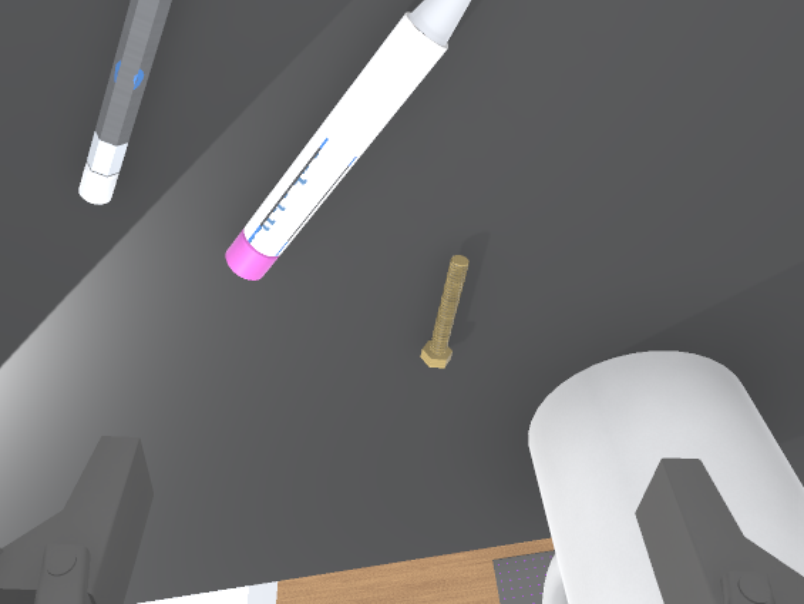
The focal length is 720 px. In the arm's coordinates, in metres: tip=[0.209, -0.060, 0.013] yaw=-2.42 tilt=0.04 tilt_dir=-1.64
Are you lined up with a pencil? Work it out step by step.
Pencil: pixel (135, 54)
Where the gripper would land: (378, 198)
Offset right in the image ≈ -0.065 m
Offset up in the image ≈ 0.046 m
Image right, in the arm's axes = (cos(yaw), sin(yaw)) = (cos(-2.42), sin(-2.42)) = (-0.751, -0.661)
Image up, in the arm's axes = (-sin(yaw), cos(yaw)) = (0.661, -0.751)
Move = offset right · image right + offset up · image up = -0.065 · (-0.751, -0.661) + 0.046 · (0.661, -0.751) = (0.079, 0.008) m
New position = tip + move = (0.209, -0.060) + (0.079, 0.008) = (0.288, -0.052) m
Length of the move = √(0.079² + 0.008²) = 0.079 m
Lined up (within 0.02 m)? 0.079 ≥ 0.02, so no
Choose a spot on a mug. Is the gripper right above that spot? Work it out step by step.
Mug: pixel (619, 452)
Where the gripper would land: (378, 198)
Offset right in the image ≈ 0.081 m
Offset up in the image ≈ -0.071 m
Image right, in the arm's axes = (cos(yaw), sin(yaw)) = (cos(-2.42), sin(-2.42)) = (-0.751, -0.661)
Image up, in the arm's axes = (-sin(yaw), cos(yaw)) = (0.661, -0.751)
Move = offset right · image right + offset up · image up = 0.081 · (-0.751, -0.661) + (-0.071) · (0.661, -0.751) = (-0.108, 0.000) m
New position = tip + move = (0.209, -0.060) + (-0.108, 0.000) = (0.101, -0.060) m
Length of the move = √((-0.108)² + 0.000²) = 0.108 m
Lined up (within 0.02 m)? 0.108 ≥ 0.02, so no
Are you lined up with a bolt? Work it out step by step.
Bolt: pixel (446, 315)
Where the gripper would land: (378, 198)
Offset right in the image ≈ 0.024 m
Offset up in the image ≈ -0.041 m
Image right, in the arm's axes = (cos(yaw), sin(yaw)) = (cos(-2.42), sin(-2.42)) = (-0.751, -0.661)
Image up, in the arm's axes = (-sin(yaw), cos(yaw)) = (0.661, -0.751)
Move = offset right · image right + offset up · image up = 0.024 · (-0.751, -0.661) + (-0.041) · (0.661, -0.751) = (-0.045, 0.015) m
New position = tip + move = (0.209, -0.060) + (-0.045, 0.015) = (0.164, -0.045) m
Length of the move = √((-0.045)² + 0.015²) = 0.047 m
Lined up (within 0.02 m)? 0.047 ≥ 0.02, so no
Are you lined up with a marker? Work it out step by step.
Marker: pixel (360, 116)
Where the gripper would land: (378, 198)
Offset right in the image ≈ -0.007 m
Offset up in the image ≈ 0.033 m
Image right, in the arm's axes = (cos(yaw), sin(yaw)) = (cos(-2.42), sin(-2.42)) = (-0.751, -0.661)
Image up, in the arm's axes = (-sin(yaw), cos(yaw)) = (0.661, -0.751)
Move = offset right · image right + offset up · image up = -0.007 · (-0.751, -0.661) + 0.033 · (0.661, -0.751) = (0.027, -0.020) m
New position = tip + move = (0.209, -0.060) + (0.027, -0.020) = (0.236, -0.080) m
Length of the move = √(0.027² + (-0.020)²) = 0.034 m
Lined up (within 0.02 m)? 0.034 ≥ 0.02, so no
